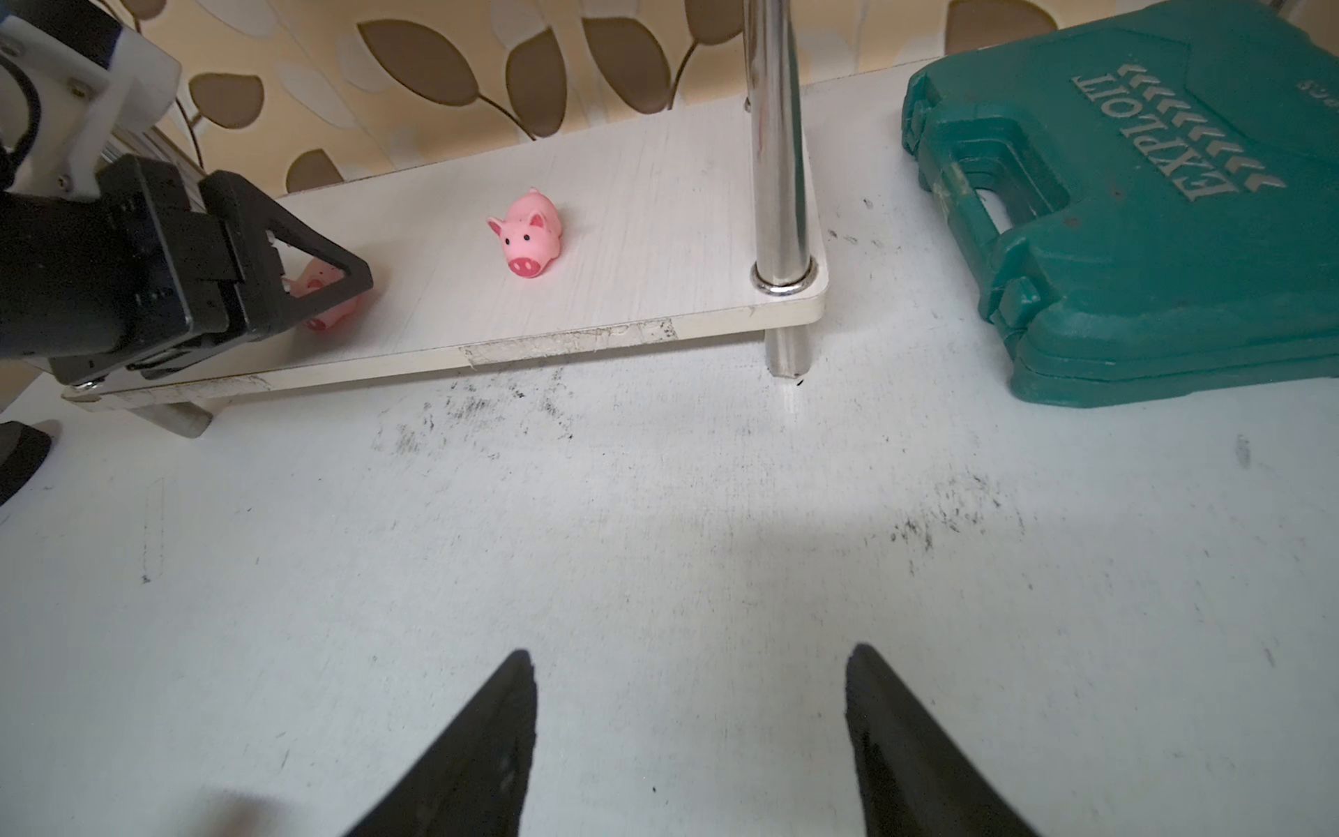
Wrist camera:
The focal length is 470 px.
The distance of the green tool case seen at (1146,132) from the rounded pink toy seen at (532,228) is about 31.9 cm.
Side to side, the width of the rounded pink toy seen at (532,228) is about 3.8 cm.
